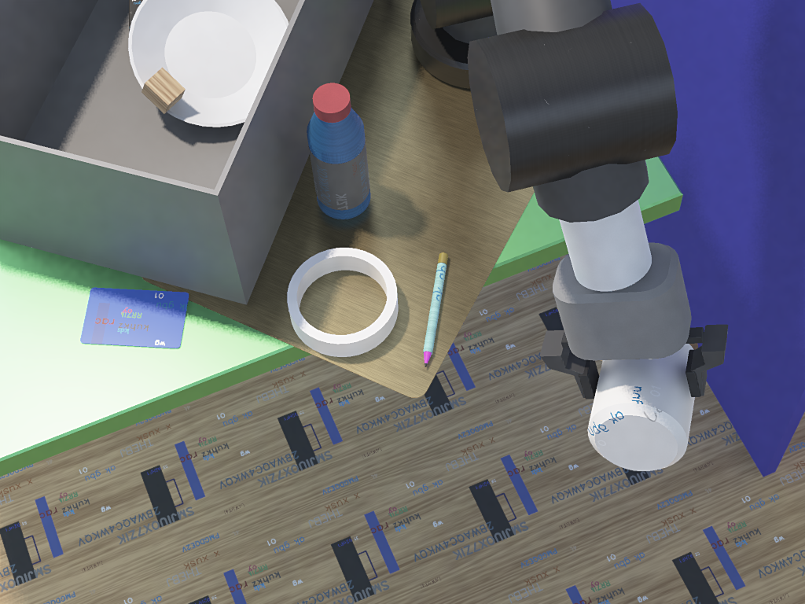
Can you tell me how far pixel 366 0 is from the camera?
138.4cm

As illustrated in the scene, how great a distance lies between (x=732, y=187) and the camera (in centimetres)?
183.3

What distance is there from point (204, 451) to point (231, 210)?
106.4 cm

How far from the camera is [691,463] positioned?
2120 millimetres

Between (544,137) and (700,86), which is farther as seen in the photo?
(700,86)

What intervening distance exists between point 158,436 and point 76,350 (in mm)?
950

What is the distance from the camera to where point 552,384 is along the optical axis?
2189 mm

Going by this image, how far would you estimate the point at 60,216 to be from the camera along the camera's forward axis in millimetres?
1217

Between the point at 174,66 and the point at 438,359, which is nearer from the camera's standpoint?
the point at 438,359

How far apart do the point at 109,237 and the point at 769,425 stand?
1.108 metres

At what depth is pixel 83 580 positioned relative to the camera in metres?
2.067

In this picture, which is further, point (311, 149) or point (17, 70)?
point (17, 70)

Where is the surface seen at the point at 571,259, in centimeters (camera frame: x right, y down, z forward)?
(11.4, -2.8, 98.6)

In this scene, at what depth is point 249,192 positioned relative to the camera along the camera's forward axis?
1179mm

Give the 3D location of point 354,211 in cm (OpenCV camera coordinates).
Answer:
(-4.2, -7.9, 128.4)

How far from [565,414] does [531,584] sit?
0.267 metres

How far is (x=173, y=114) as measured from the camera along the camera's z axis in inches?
51.55
